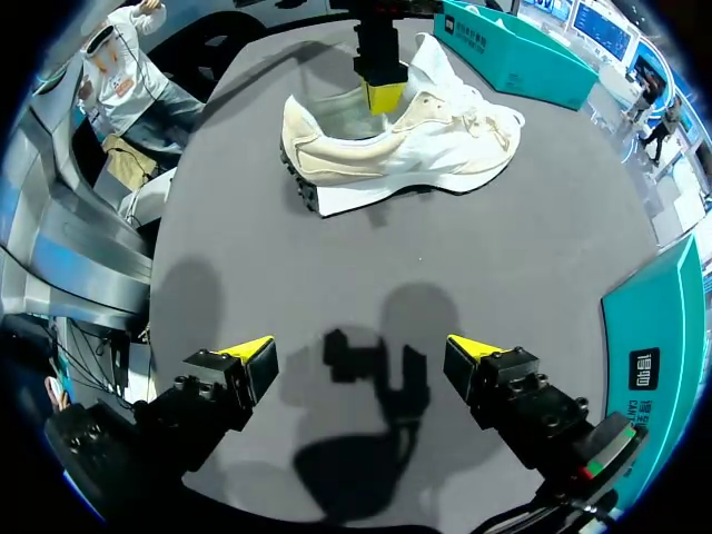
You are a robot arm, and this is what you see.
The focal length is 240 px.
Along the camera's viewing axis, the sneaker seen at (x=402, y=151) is 0.185 meters out.
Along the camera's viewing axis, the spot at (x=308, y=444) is 0.171 meters out.
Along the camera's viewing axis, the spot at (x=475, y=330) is 0.199 meters out.
